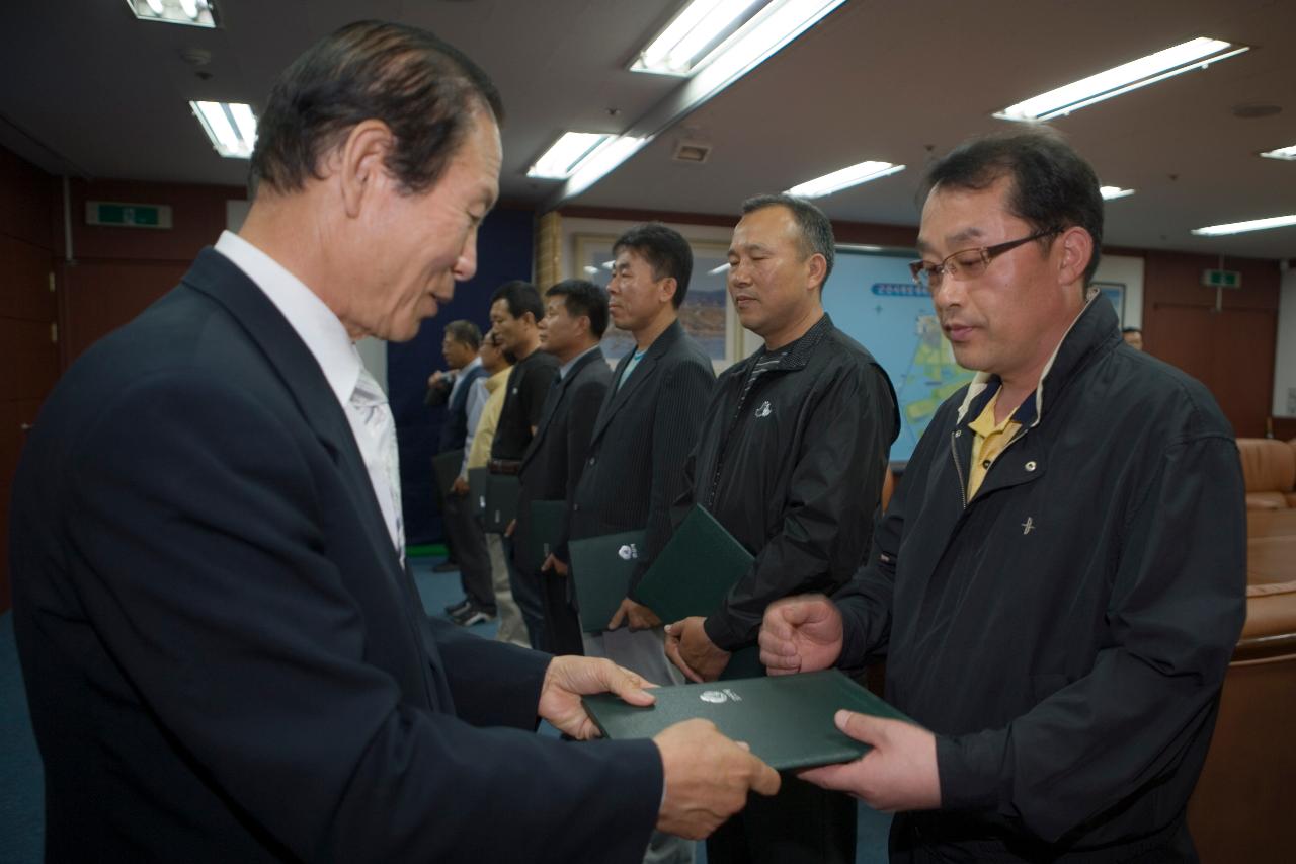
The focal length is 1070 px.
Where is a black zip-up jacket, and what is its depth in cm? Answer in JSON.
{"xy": [1061, 610], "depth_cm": 103.9}
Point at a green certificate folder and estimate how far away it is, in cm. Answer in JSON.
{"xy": [754, 716], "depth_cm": 105.7}
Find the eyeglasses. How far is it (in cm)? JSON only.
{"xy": [967, 261], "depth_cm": 118.6}
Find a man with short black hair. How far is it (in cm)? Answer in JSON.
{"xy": [296, 541], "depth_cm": 74.7}
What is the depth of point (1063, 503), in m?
1.04
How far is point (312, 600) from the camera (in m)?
0.75
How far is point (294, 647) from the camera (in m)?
0.73
